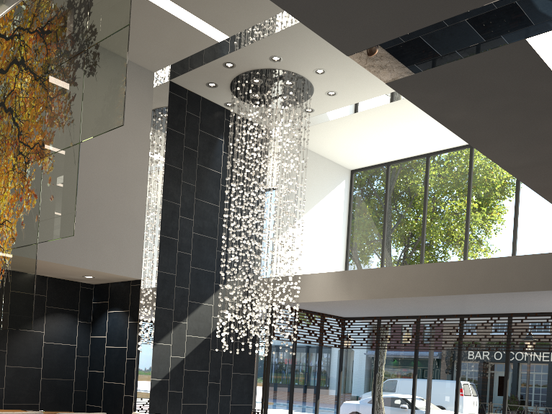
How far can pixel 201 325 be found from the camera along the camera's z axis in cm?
1009

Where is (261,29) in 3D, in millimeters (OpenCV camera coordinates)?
(-198, -2213, 8915)

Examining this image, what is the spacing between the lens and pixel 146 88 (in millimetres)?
10012

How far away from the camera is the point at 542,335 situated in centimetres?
1032

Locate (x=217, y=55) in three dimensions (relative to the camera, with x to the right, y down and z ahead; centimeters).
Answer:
(-83, -206, 961)

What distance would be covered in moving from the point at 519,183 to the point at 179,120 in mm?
5907

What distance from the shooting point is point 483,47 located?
2.76m

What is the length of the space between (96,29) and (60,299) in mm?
6545

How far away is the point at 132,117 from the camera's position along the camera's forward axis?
9.72m

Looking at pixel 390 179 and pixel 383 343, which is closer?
pixel 383 343

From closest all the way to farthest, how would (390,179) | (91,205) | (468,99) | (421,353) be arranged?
(468,99)
(91,205)
(421,353)
(390,179)

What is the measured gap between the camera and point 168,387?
9.37 metres

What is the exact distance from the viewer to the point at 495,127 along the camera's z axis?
137 inches

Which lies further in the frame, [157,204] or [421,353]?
[421,353]

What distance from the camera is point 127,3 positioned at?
386cm

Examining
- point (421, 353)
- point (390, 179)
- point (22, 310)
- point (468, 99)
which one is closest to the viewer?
point (468, 99)

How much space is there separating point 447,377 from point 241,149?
550 centimetres

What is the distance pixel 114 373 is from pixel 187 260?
7.04 feet

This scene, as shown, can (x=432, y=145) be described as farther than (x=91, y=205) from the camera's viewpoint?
Yes

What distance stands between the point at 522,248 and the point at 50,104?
894 centimetres

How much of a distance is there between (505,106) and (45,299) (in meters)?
7.98

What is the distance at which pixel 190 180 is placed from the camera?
10.4 m

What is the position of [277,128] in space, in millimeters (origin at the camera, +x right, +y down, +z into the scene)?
(21, -1351, 11979)
